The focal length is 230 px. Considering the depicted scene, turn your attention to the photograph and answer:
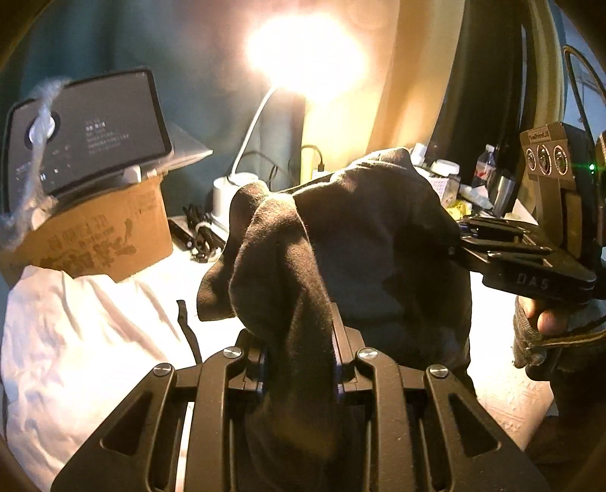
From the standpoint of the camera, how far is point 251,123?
32.2 cm

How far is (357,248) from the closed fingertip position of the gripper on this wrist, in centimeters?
5.0

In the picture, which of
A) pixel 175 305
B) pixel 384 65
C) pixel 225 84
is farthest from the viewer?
pixel 384 65

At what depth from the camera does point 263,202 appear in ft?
0.37

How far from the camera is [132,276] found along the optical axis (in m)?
0.26

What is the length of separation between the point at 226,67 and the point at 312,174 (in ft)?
0.88

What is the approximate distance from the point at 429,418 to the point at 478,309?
33.4cm

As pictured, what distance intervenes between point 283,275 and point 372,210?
0.07 metres

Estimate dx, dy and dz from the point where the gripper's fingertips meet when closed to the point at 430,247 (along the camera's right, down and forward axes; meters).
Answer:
(0.089, -0.037, 0.012)

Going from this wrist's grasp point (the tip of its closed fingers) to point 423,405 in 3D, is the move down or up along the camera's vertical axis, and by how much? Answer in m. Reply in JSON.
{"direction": "down", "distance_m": 0.018}

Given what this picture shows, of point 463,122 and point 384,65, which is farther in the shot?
point 463,122

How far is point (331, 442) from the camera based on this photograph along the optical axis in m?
0.07

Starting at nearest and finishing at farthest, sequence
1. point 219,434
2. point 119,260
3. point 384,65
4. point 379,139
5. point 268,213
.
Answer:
point 219,434 < point 268,213 < point 119,260 < point 384,65 < point 379,139

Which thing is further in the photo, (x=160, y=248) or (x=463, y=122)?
(x=463, y=122)

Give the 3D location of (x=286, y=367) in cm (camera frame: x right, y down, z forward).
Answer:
(-0.6, 4.5, 8.2)

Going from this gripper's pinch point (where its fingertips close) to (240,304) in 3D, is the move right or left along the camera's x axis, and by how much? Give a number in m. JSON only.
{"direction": "left", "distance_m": 0.024}

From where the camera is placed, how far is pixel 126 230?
226mm

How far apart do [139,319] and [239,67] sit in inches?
14.00

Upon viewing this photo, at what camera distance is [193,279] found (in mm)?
274

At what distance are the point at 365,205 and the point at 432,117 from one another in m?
0.47

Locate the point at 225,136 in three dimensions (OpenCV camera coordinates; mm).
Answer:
(-125, -188, 338)

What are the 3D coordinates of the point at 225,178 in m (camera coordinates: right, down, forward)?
(-0.133, -0.126, 0.381)

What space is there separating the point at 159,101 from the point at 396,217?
32.5cm

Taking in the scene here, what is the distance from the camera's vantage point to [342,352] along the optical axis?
0.08 metres

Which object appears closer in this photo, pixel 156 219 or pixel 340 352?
pixel 340 352

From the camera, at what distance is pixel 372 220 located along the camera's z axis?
13.3 cm

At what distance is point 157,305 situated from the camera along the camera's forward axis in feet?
0.64
